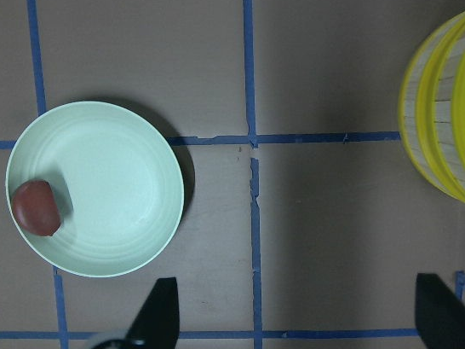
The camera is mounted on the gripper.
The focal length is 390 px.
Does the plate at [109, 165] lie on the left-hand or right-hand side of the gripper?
Relative to the end effector, the plate falls on the left.
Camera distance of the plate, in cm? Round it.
From where the picture was taken, the plate is about 46 cm away.
